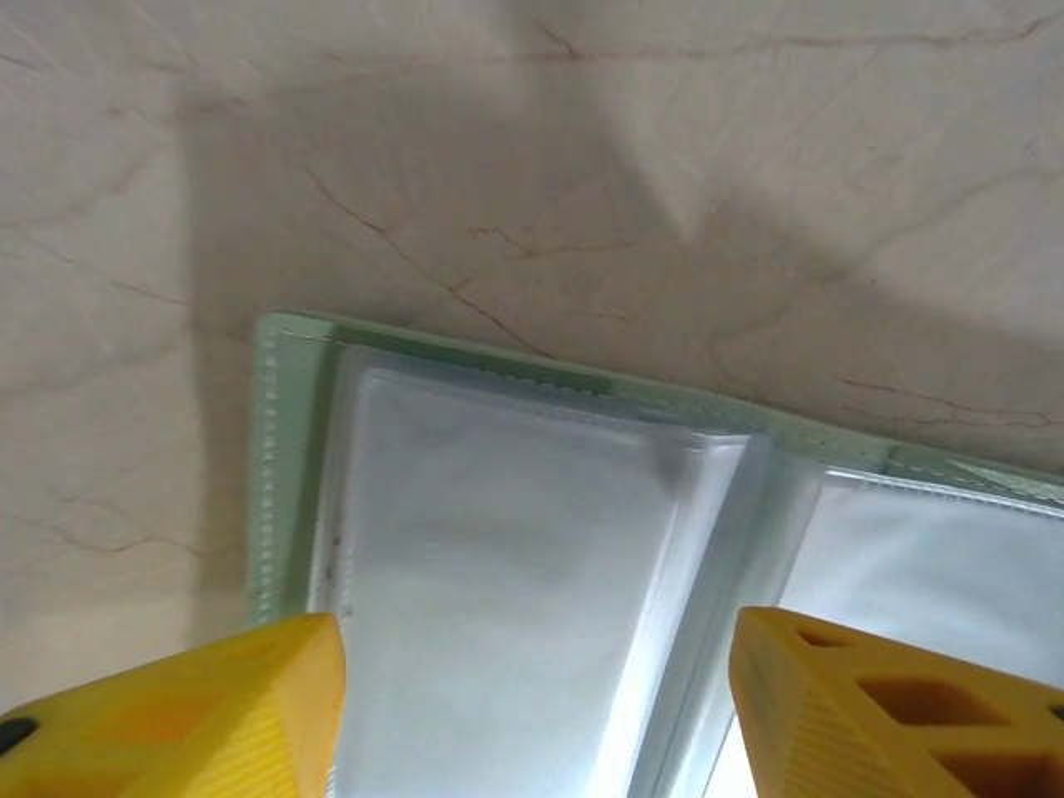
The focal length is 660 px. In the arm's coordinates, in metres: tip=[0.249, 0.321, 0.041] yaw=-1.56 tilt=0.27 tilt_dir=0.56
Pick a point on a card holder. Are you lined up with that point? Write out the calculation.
Card holder: pixel (499, 534)
Spot straight below the gripper: (547, 592)
Error right in the picture ≈ -0.007 m
Error up in the picture ≈ 0.010 m
Picture right, in the arm's axes = (cos(yaw), sin(yaw)) = (cos(-1.56), sin(-1.56)) = (0.011, -1.000)
Picture up, in the arm's axes = (-sin(yaw), cos(yaw)) = (1.000, 0.011)
Move = error right × picture right + error up × picture up = -0.007 × (0.011, -1.000) + 0.010 × (1.000, 0.011) = (0.010, 0.007) m
New position = tip + move = (0.249, 0.321) + (0.010, 0.007) = (0.259, 0.328) m
Distance to move = √(0.010² + 0.007²) = 0.012 m
Lined up (within 0.02 m)? 0.012 < 0.02, so yes
